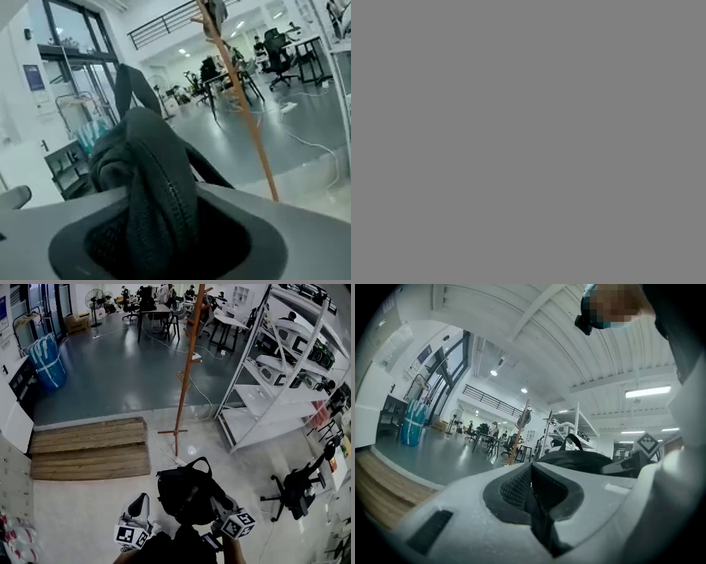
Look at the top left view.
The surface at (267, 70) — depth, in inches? Approximately 126.2 in
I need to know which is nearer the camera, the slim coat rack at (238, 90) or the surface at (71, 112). The slim coat rack at (238, 90)
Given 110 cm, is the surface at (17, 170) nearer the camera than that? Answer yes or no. No
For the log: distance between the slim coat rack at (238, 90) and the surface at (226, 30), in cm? Approximately 595.3 cm
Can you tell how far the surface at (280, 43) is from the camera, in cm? Approximately 274.9 cm
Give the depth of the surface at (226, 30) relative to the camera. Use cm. Approximately 541.9 cm
